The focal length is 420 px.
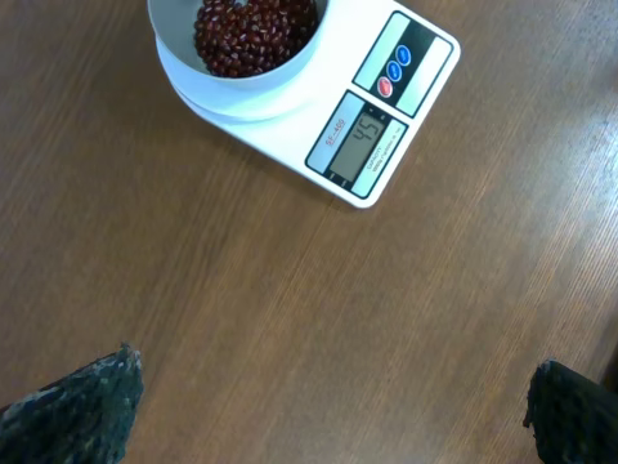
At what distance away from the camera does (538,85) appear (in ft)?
1.05

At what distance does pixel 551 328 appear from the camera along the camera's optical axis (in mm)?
306

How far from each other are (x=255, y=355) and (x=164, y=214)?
13.8 centimetres

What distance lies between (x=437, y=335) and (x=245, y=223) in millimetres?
177

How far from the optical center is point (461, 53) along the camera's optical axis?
1.089ft

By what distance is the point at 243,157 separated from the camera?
0.35 meters

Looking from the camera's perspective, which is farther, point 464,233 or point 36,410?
point 464,233

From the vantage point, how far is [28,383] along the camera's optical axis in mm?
362

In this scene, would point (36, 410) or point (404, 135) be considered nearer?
point (36, 410)

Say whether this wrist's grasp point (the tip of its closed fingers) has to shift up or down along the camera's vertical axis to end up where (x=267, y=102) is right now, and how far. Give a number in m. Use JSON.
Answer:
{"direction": "up", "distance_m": 0.129}

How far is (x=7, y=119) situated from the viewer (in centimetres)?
38.4

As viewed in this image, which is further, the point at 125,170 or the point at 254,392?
the point at 125,170

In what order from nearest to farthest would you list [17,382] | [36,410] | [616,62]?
1. [36,410]
2. [616,62]
3. [17,382]

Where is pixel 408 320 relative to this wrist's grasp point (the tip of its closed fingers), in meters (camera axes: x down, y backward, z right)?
(0.035, -0.227, 0.072)

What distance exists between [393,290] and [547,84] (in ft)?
0.68

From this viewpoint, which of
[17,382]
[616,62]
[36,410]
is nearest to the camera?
[36,410]

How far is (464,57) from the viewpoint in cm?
33.2

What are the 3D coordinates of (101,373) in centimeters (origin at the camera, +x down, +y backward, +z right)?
(2.7, -8.4, -4.0)

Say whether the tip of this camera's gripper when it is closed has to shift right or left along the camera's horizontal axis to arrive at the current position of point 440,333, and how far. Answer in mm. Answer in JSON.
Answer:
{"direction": "right", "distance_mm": 96}

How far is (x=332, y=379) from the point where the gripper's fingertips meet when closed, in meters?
0.25

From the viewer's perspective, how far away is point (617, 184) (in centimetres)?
30.7

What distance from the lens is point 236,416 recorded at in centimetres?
33.5

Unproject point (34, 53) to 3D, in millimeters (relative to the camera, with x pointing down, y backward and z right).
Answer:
(-157, -386, -242)

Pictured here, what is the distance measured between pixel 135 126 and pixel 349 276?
8.70 inches

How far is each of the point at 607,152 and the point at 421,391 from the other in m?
0.24

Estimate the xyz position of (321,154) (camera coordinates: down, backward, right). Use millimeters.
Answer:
(-59, -320, 10)

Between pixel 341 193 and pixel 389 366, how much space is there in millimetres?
139
